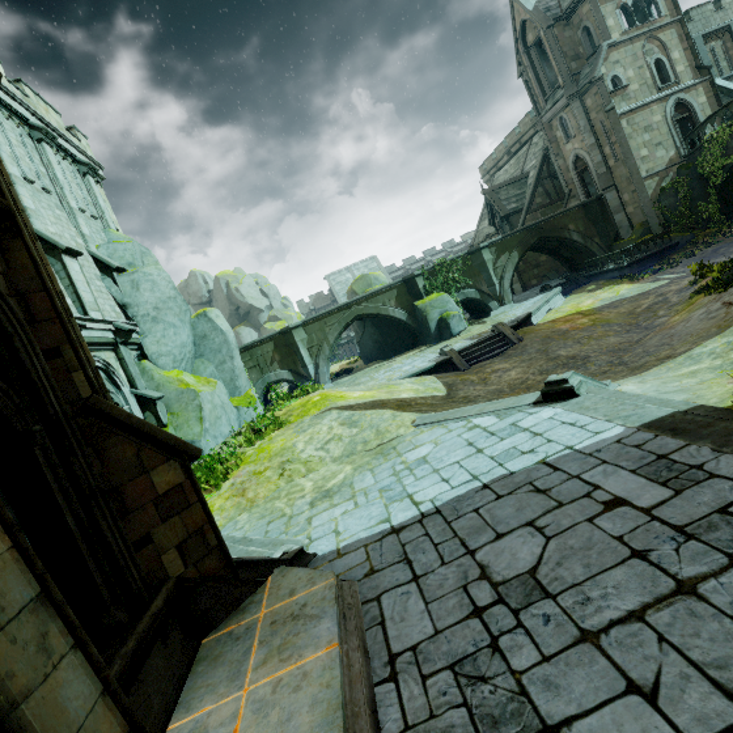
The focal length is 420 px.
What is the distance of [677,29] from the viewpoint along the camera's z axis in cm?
2826

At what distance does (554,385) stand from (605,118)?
30.0m

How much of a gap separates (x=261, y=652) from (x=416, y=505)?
10.2 ft

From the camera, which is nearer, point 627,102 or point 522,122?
point 627,102

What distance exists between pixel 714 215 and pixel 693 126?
6.78 metres

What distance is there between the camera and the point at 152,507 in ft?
16.5

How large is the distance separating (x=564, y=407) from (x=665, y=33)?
3531 cm

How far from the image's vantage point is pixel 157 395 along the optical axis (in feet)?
46.8

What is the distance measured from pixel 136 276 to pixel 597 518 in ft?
56.0

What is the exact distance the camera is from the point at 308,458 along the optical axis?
11488 millimetres

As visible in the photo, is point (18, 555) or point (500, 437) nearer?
point (18, 555)

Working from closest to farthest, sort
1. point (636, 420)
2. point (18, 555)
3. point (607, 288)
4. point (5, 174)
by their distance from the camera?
point (18, 555) → point (5, 174) → point (636, 420) → point (607, 288)

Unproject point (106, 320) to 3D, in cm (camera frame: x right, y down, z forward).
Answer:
(-856, -155, 1359)

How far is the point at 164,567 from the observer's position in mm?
4978

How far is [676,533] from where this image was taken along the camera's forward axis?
13.4ft

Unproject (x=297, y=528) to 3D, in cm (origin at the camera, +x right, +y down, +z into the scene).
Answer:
(-127, 297, 785)

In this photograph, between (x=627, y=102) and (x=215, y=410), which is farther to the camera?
(x=627, y=102)

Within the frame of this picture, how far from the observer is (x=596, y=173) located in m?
30.8

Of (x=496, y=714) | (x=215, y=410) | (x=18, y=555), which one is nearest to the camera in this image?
(x=18, y=555)

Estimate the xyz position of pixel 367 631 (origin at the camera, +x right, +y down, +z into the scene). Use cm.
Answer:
(0, 277, 452)

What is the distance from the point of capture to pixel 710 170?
27.1 meters

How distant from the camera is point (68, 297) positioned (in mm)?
12605

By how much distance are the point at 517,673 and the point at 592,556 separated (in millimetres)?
1420
